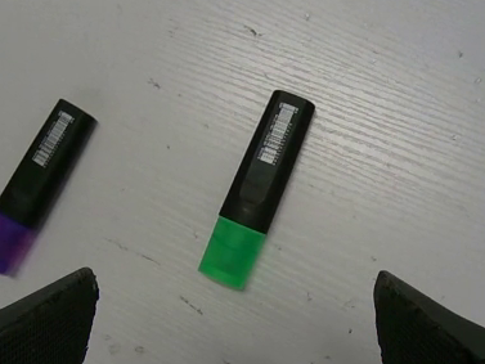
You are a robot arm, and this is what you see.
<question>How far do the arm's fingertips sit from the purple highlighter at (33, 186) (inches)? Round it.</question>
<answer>7</answer>
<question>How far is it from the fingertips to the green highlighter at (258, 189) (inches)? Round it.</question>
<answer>5</answer>
